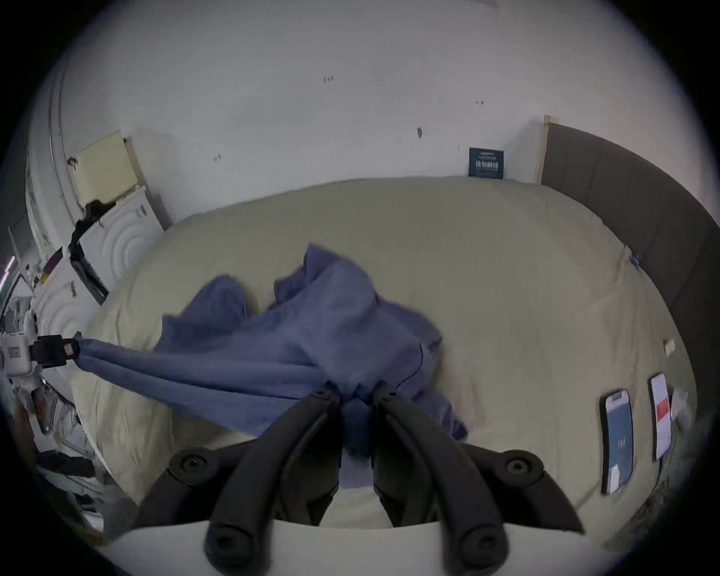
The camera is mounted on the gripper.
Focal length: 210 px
- Range to the spot at (217, 204)?
- The depth is 101.3 cm.
- Range to the spot at (209, 188)?
- The depth is 93.6 cm.
- Range to the spot at (233, 171)?
- The depth is 87.7 cm.
- Range to the spot at (469, 318)?
- The depth is 26.1 cm.
- Range to the spot at (545, 345)?
- The depth is 20.8 cm.
- Range to the spot at (208, 208)?
- The depth is 102.4 cm.
